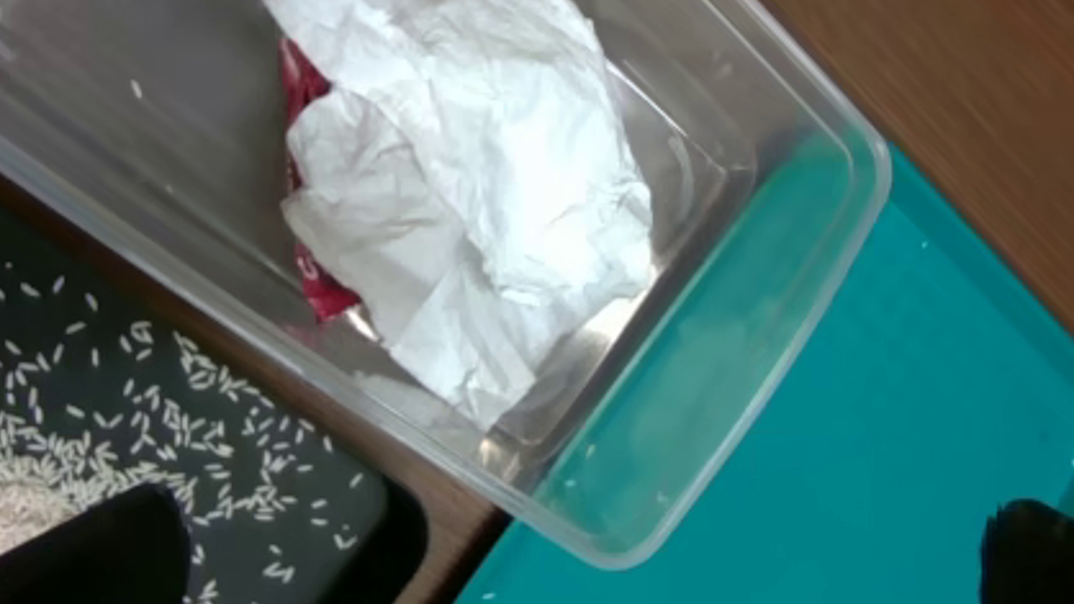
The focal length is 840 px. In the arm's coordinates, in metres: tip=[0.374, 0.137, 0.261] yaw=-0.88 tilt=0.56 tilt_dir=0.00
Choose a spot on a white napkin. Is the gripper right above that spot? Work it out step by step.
White napkin: at (468, 206)
Spot straight below the gripper: (360, 307)
Error right in the picture ≈ 0.038 m
Error up in the picture ≈ 0.036 m
Picture right, in the arm's axes = (cos(yaw), sin(yaw)) = (cos(-0.88), sin(-0.88)) = (0.637, -0.771)
Picture up, in the arm's axes = (-sin(yaw), cos(yaw)) = (0.771, 0.637)
Move = error right × picture right + error up × picture up = 0.038 × (0.637, -0.771) + 0.036 × (0.771, 0.637) = (0.052, -0.006) m
New position = tip + move = (0.374, 0.137) + (0.052, -0.006) = (0.426, 0.131) m
Distance to move = √(0.052² + (-0.006)²) = 0.052 m
Lined up (within 0.02 m)? 0.052 ≥ 0.02, so no
